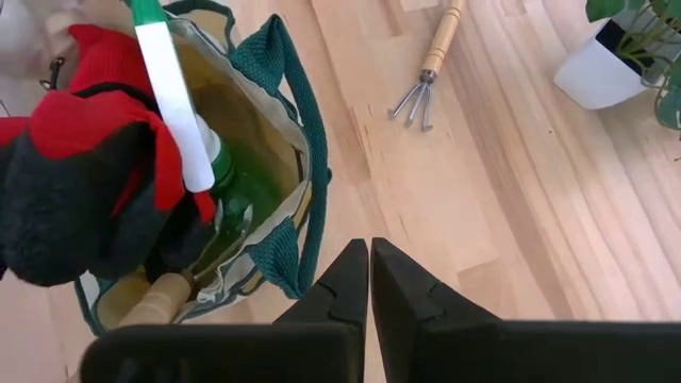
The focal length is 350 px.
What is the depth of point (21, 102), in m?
0.179
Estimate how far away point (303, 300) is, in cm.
6.6
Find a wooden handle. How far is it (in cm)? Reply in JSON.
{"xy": [156, 309], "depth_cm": 15.0}
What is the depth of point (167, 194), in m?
0.122
